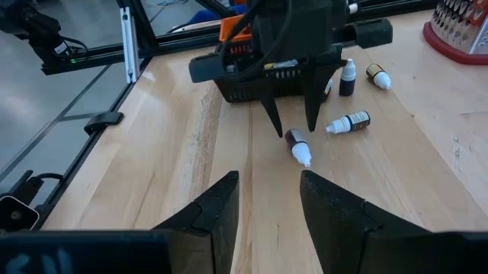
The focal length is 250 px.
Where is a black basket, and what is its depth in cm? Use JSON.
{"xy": [280, 80], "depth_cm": 33.4}
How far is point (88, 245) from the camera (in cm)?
3.5
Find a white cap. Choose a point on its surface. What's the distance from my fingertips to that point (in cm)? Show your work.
Where the fingertips would meet: at (269, 180), depth ≈ 10.9 cm
White cap: at (382, 80), depth ≈ 32.6 cm
Ahead = object depth - fingertip depth = 32.6 - 10.9 = 21.7 cm
Right of the fingertips ≈ 17.1 cm
Down from the fingertips ≈ -9.6 cm
Distance = √(ahead² + right² + down²) = √(21.7² + 17.1² + (-9.6)²) = 29.2 cm
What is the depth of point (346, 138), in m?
0.282
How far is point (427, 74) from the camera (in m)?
0.340
